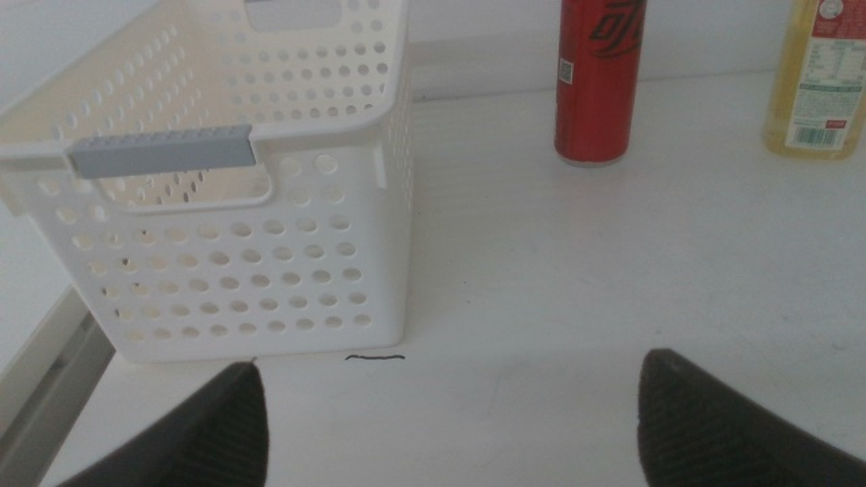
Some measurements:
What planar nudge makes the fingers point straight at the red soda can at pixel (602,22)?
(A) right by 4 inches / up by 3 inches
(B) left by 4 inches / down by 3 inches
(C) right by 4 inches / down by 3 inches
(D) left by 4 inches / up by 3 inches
A
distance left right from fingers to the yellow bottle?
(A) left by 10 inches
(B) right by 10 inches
B
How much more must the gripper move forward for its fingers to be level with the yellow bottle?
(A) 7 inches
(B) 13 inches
B
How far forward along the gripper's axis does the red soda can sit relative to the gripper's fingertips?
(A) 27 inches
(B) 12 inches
B
